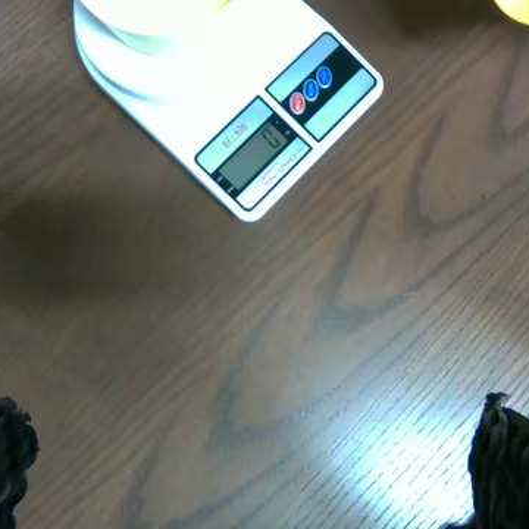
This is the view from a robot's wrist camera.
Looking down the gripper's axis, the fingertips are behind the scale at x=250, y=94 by 29 cm.
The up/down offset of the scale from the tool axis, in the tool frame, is 3 cm up.
